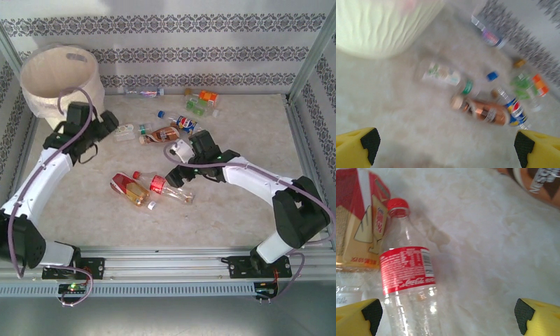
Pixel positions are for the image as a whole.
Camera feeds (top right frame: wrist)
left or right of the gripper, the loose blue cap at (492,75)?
right
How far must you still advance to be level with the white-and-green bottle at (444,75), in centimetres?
20.8
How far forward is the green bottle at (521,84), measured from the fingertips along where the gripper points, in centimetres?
34.8
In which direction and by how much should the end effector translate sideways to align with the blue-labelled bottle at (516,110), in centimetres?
right: 20.3
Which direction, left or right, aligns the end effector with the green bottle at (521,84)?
right
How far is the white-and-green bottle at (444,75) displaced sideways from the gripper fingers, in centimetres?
left: 0.5
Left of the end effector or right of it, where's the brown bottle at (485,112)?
right
